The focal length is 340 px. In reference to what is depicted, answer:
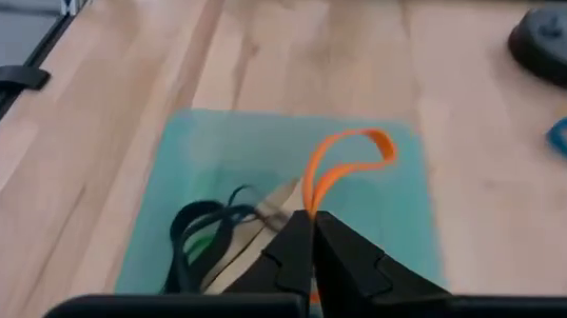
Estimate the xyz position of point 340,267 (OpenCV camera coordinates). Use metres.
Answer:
(0.012, 0.023, 0.072)

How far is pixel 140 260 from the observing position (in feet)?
0.84

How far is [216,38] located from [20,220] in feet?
0.91

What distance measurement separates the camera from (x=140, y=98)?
0.35 m

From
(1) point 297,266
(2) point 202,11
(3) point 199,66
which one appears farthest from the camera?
(2) point 202,11

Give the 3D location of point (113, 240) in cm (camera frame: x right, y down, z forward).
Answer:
(-13.5, 6.5, 26.5)

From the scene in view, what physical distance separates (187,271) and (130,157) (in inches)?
5.31

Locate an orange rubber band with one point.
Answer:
(344, 164)

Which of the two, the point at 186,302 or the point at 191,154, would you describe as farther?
the point at 191,154

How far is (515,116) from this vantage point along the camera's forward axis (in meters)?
0.35

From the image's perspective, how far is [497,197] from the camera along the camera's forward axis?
0.30 meters

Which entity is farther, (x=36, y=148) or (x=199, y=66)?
(x=199, y=66)

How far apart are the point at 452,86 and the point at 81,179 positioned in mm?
384

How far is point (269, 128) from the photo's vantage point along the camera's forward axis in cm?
33.4

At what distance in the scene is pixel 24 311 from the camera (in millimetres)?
234

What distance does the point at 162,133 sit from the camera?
1.076 feet

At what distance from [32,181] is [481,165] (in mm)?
404

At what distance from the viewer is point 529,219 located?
287 millimetres
